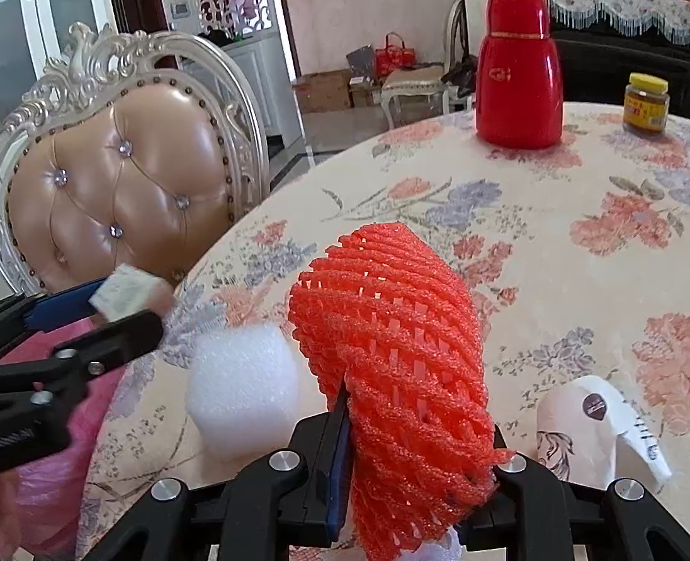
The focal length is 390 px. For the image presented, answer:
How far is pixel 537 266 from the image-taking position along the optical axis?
31.0cm

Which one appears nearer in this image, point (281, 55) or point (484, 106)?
point (484, 106)

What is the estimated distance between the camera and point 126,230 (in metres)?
0.54

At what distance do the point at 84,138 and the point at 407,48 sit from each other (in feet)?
12.03

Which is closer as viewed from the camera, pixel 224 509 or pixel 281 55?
pixel 224 509

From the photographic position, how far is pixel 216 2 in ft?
8.59

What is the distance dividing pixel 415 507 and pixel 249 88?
58.3 cm

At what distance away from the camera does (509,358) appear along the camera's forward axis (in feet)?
0.81

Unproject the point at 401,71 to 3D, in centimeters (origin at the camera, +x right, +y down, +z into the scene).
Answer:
(40.2, -164.9, 271.9)

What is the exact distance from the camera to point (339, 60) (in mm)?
3615

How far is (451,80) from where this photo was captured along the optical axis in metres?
2.14

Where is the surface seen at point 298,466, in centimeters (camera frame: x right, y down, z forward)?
(-1.1, 4.0, 7.7)

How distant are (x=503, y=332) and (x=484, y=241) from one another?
0.12 meters

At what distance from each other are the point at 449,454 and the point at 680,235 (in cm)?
41.1

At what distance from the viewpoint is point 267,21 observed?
274.1 cm

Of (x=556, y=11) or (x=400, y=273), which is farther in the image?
(x=556, y=11)

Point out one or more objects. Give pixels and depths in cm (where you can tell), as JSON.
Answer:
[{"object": "crumpled paper cup", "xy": [607, 432], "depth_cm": 13.9}, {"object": "white foam block", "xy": [242, 391], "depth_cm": 20.5}, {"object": "orange foam net", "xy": [398, 374]}]

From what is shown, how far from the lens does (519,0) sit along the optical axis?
1.285 feet
